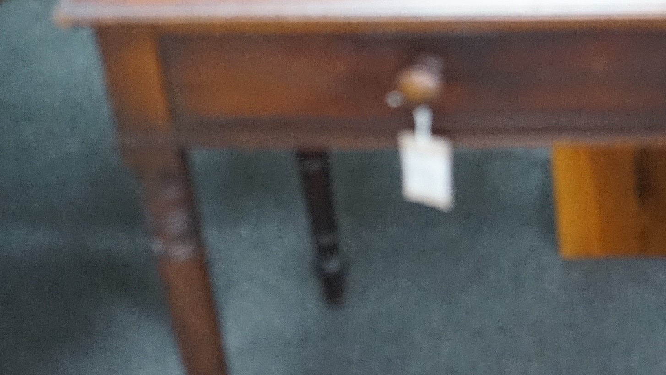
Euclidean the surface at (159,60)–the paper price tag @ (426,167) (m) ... 0.23
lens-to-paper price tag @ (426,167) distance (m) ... 2.02
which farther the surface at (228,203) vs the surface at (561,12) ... surface at (228,203)
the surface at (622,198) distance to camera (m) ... 2.63
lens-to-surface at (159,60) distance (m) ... 1.99
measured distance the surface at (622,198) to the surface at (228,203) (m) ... 0.47
